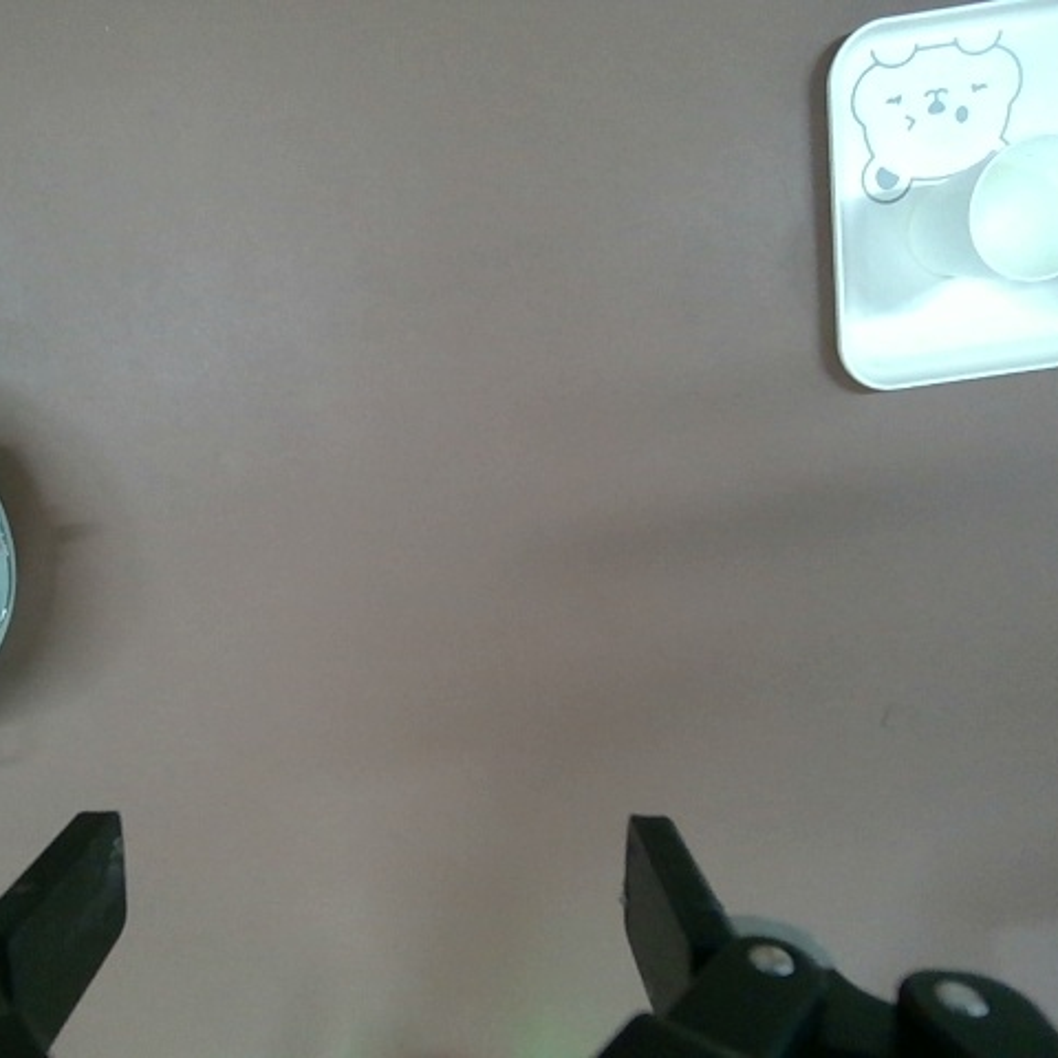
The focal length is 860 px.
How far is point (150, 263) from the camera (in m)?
0.552
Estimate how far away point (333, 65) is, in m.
0.525
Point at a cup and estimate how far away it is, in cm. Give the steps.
Position in the image: (1021, 219)
Opposite edges: (986, 162), (1044, 278)
Size in pixels = sqrt((1044 - 986)^2 + (278 - 162)^2) = 130 px
True size: about 7.3 cm
Depth = focal length * true size / size in pixels = 860 * 7.3 / 130 = 48.3 cm
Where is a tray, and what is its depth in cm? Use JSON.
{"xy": [1010, 71], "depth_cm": 52.0}
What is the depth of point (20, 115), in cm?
53.4
